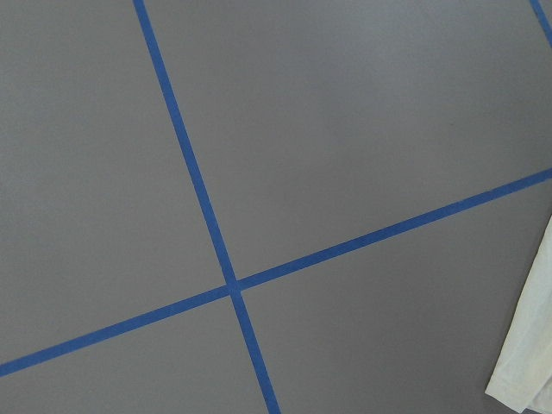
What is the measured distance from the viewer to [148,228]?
37.5cm

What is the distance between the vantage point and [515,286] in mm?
385

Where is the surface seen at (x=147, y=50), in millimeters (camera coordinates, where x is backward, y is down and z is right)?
(-401, -159, -129)

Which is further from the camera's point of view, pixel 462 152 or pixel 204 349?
pixel 462 152

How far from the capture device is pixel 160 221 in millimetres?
377

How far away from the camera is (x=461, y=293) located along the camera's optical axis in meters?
0.381

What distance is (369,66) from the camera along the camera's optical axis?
410 mm

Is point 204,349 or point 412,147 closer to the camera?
point 204,349

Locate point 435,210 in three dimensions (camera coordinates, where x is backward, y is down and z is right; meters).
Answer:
(-0.392, 0.001, 0.155)

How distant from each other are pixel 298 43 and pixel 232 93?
8.7cm

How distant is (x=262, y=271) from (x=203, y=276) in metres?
0.054

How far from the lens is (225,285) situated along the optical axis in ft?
1.217

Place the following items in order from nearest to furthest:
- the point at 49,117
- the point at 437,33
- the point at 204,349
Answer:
the point at 204,349
the point at 49,117
the point at 437,33

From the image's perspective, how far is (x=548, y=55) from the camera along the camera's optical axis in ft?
1.386

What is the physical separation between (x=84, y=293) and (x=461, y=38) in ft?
1.483

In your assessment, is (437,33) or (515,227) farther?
(437,33)

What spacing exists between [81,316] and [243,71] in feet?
0.911

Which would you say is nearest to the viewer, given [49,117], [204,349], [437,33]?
[204,349]

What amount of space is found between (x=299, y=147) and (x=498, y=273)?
0.743 feet

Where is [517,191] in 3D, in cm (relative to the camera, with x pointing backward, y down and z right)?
(-39.8, -1.7, 24.0)

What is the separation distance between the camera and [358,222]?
0.386 metres

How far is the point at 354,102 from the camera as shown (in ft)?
1.325

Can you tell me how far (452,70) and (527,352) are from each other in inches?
11.21
